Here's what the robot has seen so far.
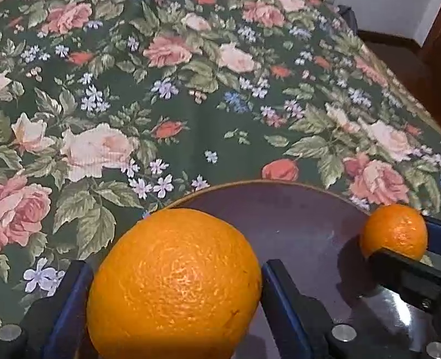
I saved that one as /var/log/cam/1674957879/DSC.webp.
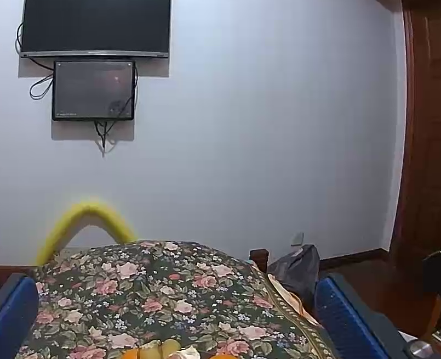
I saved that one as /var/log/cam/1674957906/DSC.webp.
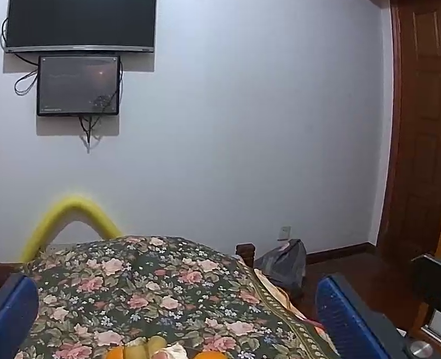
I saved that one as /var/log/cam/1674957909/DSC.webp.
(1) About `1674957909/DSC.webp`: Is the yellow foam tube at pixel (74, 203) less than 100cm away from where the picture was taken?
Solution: Nope.
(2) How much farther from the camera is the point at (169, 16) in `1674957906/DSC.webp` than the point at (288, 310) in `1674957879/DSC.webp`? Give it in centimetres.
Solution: 145cm.
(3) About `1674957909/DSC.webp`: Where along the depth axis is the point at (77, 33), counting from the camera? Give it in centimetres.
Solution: 138cm.
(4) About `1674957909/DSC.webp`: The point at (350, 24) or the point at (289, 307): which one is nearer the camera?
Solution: The point at (289, 307).
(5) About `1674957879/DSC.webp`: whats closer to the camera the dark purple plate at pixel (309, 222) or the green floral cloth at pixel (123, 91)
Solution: The dark purple plate.
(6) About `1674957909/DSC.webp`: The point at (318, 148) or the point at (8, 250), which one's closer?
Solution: The point at (8, 250).
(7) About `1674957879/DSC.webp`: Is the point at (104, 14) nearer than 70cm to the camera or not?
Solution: Yep.
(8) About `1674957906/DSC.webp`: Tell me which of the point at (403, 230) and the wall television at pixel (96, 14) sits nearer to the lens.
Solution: The wall television at pixel (96, 14).
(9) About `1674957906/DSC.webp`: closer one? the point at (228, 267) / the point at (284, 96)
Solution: The point at (228, 267).
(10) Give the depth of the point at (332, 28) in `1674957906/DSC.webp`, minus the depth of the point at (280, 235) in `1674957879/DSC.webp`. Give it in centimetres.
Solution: 177cm.
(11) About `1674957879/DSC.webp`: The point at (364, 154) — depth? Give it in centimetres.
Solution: 26cm.
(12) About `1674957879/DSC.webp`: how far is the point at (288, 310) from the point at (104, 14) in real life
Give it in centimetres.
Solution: 35cm.
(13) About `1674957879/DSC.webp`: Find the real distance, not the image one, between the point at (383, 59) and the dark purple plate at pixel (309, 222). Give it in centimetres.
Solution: 195cm.
